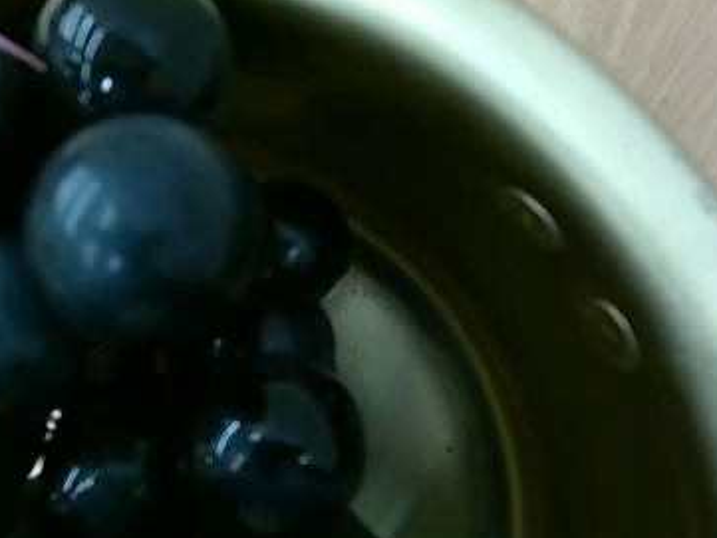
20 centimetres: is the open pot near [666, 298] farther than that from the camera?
nope

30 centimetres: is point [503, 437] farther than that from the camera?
nope

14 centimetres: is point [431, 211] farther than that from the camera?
nope

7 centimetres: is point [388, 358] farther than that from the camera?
yep

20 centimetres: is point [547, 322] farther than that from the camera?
nope

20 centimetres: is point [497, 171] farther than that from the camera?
nope

